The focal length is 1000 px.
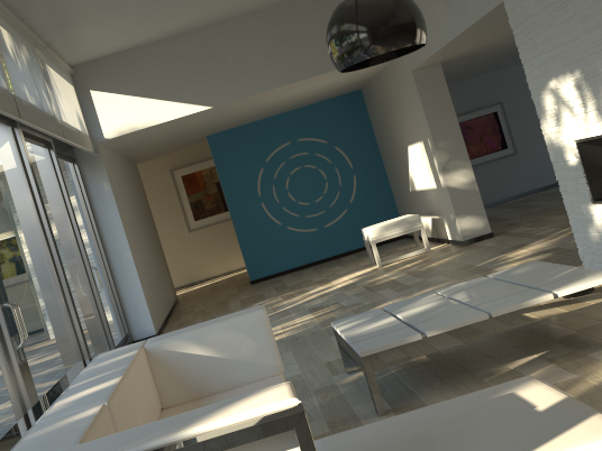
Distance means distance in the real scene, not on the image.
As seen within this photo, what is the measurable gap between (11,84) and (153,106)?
12.7 ft

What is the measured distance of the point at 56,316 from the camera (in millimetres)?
6191

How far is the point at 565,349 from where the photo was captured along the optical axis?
15.7ft

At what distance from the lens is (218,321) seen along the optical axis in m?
4.19

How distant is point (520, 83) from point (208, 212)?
5861 mm

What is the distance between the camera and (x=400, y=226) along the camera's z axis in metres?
11.3

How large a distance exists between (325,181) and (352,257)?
1219mm

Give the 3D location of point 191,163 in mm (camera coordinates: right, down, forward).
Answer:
(-1968, -1119, 17778)

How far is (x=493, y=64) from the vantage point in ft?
45.2

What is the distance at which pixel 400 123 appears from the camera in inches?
480

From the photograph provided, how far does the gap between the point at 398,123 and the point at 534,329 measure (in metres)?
7.09

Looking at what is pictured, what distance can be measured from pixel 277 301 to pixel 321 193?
142 inches

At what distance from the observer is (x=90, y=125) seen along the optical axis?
34.4ft

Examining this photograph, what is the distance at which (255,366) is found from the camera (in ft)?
13.6

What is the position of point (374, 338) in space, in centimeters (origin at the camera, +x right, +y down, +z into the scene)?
(35, 54, 477)

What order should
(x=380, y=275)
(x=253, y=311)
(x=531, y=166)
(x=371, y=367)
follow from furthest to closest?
(x=531, y=166) → (x=380, y=275) → (x=371, y=367) → (x=253, y=311)

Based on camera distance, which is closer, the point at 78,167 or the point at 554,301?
the point at 554,301

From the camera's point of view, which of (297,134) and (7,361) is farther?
(297,134)

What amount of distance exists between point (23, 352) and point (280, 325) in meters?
4.04

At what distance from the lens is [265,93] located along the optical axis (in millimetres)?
10843

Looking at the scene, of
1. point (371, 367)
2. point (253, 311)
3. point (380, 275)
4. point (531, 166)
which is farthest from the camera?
point (531, 166)

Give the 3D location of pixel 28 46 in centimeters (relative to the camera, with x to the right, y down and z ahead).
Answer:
(-223, -147, 800)

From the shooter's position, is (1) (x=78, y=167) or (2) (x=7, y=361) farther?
(1) (x=78, y=167)
